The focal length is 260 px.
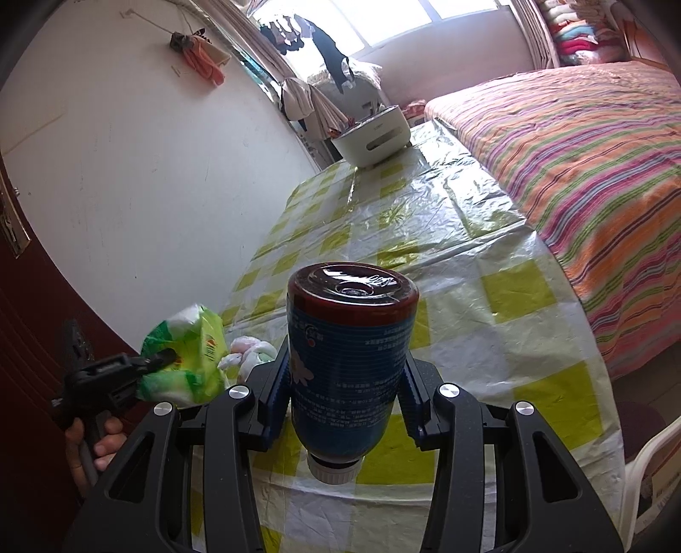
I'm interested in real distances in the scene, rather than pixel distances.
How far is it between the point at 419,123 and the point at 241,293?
2026mm

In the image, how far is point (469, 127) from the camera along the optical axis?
56.9cm

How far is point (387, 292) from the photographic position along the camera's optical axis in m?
0.079

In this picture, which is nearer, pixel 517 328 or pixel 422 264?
pixel 517 328

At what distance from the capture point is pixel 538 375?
0.130 metres

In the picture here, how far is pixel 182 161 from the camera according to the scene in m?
0.720

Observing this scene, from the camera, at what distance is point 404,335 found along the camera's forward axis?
0.260 feet

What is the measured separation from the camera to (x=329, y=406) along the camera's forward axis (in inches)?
3.06

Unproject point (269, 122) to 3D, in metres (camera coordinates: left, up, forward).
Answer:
(0.417, 0.895, 1.270)

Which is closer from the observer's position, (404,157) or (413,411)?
(413,411)

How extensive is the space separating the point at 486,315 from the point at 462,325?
0.022 m

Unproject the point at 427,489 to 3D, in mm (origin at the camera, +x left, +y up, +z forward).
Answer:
(-54, -134, 119)

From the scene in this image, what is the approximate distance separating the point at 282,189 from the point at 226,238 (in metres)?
0.490

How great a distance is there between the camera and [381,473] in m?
0.143

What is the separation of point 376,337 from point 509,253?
21.8 cm

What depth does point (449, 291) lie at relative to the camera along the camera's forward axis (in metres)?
0.234

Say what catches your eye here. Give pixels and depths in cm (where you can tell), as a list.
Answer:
- blue-labelled bottle (345, 353): 7.2 cm
- wrapper (187, 353): 25.9 cm
- white basket (375, 136): 60.2 cm
- white plastic chair (644, 461)
- striped bed (588, 162)
- white wall (149, 162): 60.0 cm

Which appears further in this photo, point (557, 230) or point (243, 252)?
point (243, 252)
